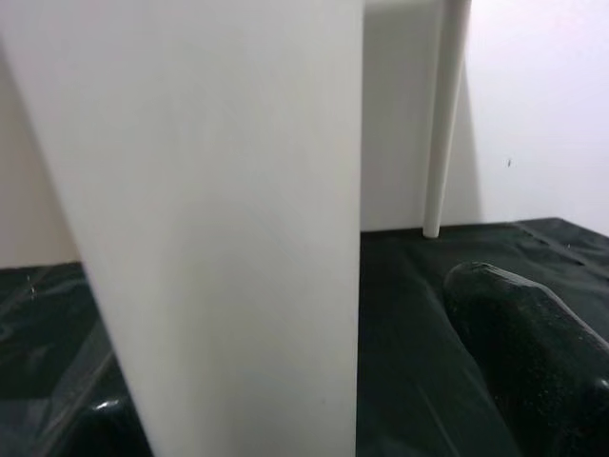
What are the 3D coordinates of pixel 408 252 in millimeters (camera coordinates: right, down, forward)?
(130, 33, 496)

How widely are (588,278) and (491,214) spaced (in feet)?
0.66

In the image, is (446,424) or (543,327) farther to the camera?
(446,424)

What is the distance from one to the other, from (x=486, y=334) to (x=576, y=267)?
497 millimetres

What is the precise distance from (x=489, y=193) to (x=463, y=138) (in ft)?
0.33

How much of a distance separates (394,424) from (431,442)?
27mm

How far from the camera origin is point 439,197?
1.873ft

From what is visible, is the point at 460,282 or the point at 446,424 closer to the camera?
the point at 460,282

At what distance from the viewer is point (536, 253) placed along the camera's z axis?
1.648 feet

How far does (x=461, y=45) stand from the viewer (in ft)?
1.60

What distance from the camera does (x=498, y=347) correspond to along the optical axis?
0.08m

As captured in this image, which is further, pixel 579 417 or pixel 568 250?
pixel 568 250

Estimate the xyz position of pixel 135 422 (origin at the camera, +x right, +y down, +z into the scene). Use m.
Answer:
(-0.028, 0.032, 0.064)

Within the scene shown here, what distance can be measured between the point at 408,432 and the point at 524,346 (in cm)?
24.1

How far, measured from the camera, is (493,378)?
76 millimetres

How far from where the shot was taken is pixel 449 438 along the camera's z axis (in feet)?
0.89

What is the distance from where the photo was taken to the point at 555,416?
0.06m

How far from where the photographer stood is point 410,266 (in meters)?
0.47

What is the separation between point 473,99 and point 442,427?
0.48m

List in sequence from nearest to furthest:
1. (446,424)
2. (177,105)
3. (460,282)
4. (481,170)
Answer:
(460,282)
(177,105)
(446,424)
(481,170)

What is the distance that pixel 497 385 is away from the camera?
0.07 m

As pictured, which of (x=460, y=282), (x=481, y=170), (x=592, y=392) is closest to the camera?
(x=592, y=392)

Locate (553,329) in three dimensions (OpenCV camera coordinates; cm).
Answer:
(4.2, 1.8, 6.6)
